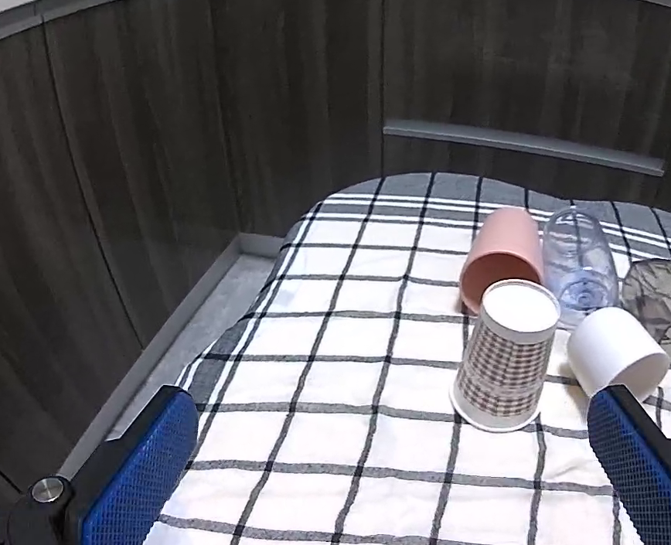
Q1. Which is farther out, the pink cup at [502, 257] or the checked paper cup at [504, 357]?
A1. The pink cup.

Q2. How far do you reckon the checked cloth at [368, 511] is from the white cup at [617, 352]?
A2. 0.202 meters.

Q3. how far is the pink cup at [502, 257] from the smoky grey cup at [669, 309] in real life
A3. 0.157 meters.

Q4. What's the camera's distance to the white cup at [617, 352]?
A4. 0.288 meters.

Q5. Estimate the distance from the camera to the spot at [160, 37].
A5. 0.783 meters.

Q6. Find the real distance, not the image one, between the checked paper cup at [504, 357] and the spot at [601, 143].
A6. 0.730 meters.

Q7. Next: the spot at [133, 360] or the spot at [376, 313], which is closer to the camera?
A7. The spot at [376, 313].

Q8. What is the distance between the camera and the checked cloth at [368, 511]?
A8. 0.275 meters.

